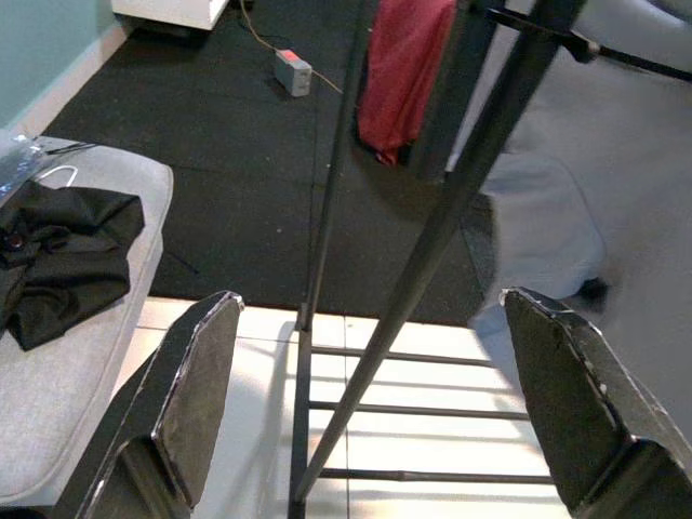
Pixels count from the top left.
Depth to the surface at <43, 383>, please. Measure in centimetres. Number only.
49.9
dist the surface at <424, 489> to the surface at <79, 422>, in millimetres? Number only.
642
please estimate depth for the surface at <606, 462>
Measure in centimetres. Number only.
6.9
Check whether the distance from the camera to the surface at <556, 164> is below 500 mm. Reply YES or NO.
YES
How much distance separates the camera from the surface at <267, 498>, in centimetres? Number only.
80.5
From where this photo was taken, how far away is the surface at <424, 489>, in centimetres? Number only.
86.3
